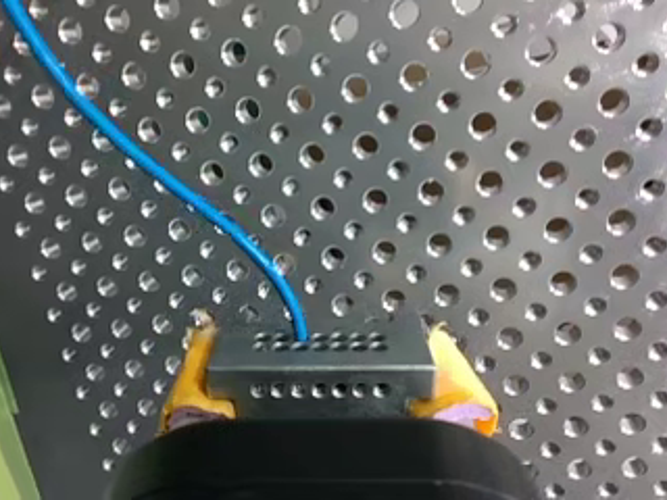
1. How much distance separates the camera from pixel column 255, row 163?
Roughly 23.5 centimeters
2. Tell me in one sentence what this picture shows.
A blue cable runs across a perforated metal surface to a grey piece with rows of holes, which sits between two yellow-orange gripper fingers.
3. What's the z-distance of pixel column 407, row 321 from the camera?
Roughly 12.1 centimeters
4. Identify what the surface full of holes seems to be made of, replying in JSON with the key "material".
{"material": "metal"}
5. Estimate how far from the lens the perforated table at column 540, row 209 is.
Roughly 22.1 centimeters
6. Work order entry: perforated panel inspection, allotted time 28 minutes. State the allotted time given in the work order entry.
28 minutes
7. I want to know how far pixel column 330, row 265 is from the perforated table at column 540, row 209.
Roughly 7.9 centimeters
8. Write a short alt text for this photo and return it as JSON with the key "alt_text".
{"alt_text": "A gripper with yellow-orange fingers at a grey metal piece with holes, with a blue cable running over a perforated metal surface"}
